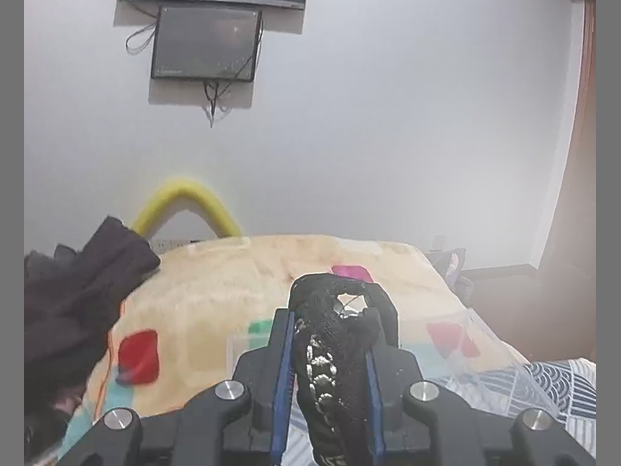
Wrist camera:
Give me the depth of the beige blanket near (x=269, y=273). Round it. Around 73 centimeters.
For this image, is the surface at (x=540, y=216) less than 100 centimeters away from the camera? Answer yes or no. No.
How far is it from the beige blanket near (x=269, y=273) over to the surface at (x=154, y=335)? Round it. About 27 centimeters, straight-line.
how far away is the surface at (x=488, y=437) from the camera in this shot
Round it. It's about 6 centimeters away.
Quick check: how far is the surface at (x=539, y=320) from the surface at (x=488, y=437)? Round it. Around 214 centimeters.
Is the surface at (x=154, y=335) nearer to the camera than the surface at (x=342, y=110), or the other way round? I'd say the surface at (x=154, y=335).
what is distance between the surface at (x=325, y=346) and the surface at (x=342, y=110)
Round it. My estimate is 151 centimeters.
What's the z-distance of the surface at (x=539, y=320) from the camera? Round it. The camera is 174 centimeters from the surface at (x=539, y=320).
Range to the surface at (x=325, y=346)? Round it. 11 centimeters, roughly.
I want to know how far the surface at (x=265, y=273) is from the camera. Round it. Roughly 73 centimeters.
